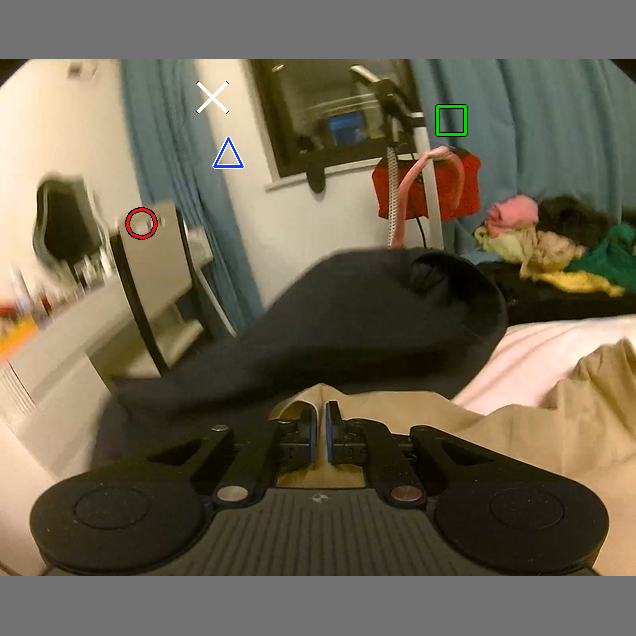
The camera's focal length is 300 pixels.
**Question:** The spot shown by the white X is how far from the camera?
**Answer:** about 123.1 centimetres

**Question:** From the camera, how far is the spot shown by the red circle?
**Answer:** about 77.7 centimetres

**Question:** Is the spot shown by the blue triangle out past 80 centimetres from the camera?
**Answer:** yep

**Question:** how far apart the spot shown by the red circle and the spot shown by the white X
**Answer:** about 114.2 centimetres

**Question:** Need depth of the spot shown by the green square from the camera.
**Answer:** about 87.2 centimetres

